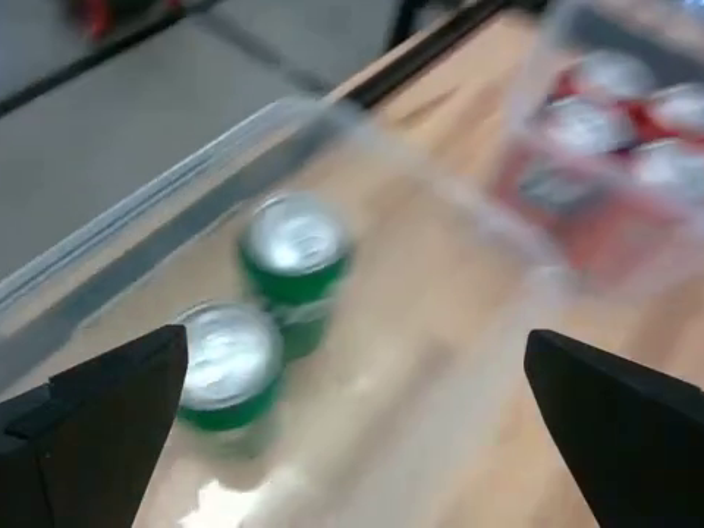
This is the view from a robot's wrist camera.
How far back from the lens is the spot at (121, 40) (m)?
~1.747 metres
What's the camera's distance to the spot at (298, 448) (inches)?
~12.5 inches
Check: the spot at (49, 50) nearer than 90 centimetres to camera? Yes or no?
No
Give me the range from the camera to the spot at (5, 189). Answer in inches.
~53.2 inches
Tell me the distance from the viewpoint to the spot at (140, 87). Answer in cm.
~164.9 centimetres
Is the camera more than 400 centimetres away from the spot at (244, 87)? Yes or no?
No
